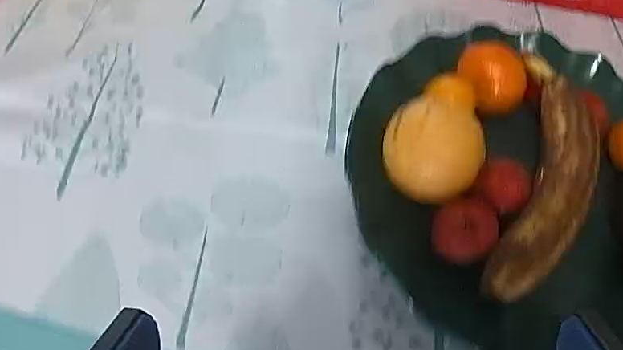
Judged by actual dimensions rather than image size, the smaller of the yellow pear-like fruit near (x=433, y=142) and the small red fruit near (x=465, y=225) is the small red fruit.
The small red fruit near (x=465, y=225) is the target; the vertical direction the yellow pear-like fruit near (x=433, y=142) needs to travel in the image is down.
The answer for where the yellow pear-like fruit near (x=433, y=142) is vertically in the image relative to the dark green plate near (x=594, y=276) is up.
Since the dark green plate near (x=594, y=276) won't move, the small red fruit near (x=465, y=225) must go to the right in the image to meet it.
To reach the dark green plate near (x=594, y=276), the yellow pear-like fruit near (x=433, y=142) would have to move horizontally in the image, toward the right.
